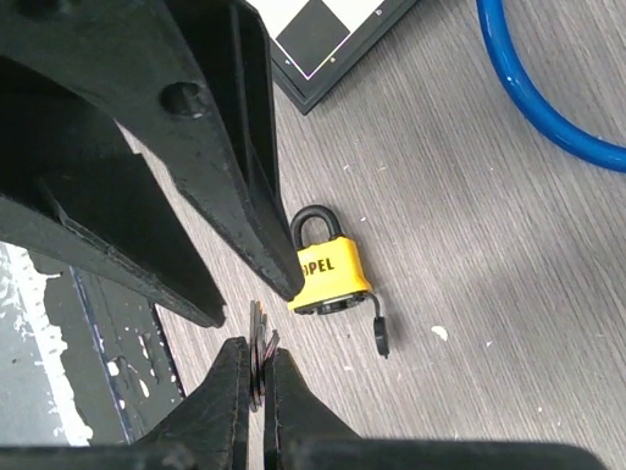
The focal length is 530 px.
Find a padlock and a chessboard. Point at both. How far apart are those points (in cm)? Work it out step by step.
Padlock: pixel (338, 287), depth ≈ 31.1 cm
Chessboard: pixel (323, 31), depth ≈ 31.2 cm
Gap in the image plane ≈ 15.2 cm
Depth gap = 31.2 - 31.1 = 0.1 cm
Distance = √(gap in the image plane² + depth gap²) = √(15.2² + 0.1²) = 15.2 cm
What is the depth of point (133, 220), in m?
0.141
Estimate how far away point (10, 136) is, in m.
0.112
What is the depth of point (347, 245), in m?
0.314
